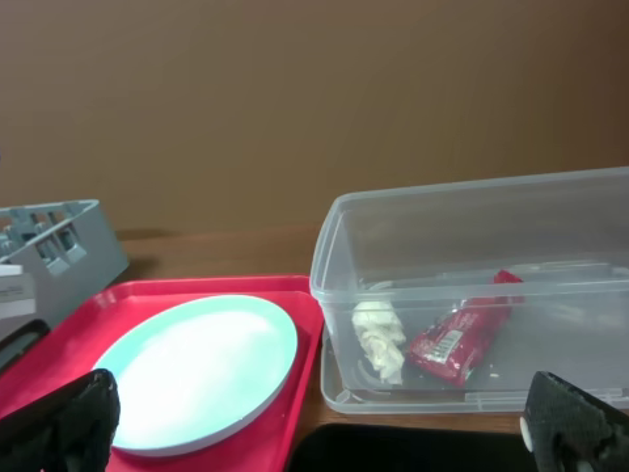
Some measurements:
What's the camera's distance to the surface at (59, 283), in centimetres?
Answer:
That's 52.6 cm.
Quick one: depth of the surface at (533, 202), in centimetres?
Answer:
40.1 cm.
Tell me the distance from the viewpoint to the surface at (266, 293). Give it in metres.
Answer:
Estimated at 0.481 m.
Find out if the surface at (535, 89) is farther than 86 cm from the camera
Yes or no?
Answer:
No
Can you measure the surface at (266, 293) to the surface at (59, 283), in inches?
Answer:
About 10.4 in.
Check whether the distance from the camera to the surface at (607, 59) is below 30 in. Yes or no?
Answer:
Yes
